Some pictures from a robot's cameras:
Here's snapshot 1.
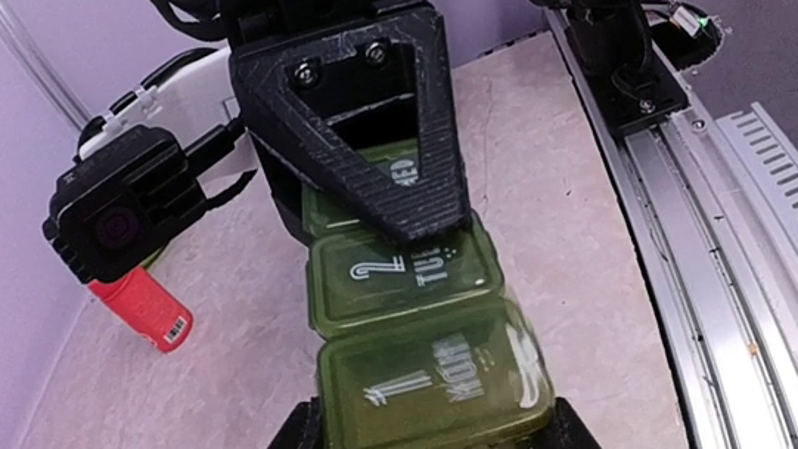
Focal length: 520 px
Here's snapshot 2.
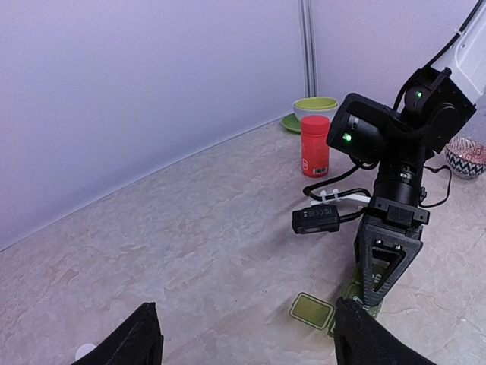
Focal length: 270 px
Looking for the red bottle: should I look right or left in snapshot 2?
Right.
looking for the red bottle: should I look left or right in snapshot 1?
Left.
